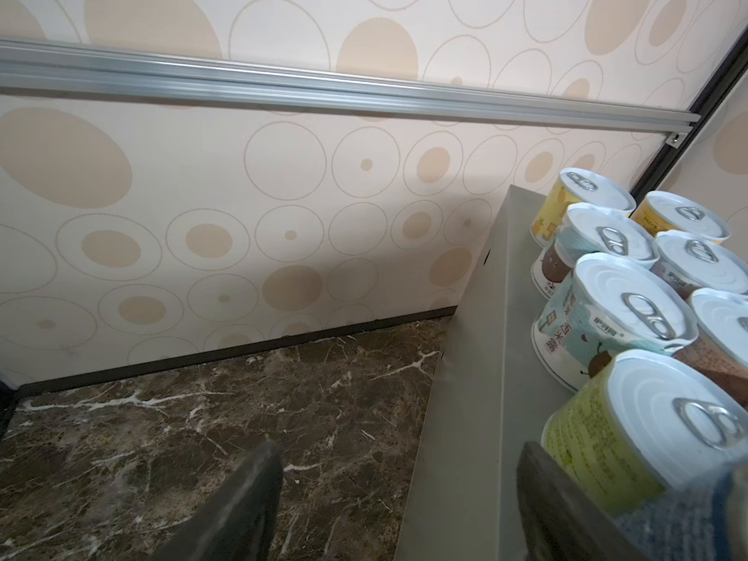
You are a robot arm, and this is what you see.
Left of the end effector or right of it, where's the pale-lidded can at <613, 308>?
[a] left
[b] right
b

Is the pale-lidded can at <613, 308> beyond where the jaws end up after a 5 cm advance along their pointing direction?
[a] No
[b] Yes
b

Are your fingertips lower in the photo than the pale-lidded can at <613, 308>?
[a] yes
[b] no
a

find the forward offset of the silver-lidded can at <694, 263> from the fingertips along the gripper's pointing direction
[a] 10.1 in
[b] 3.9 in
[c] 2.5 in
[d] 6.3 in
d

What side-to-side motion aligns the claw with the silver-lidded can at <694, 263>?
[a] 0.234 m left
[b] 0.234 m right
b

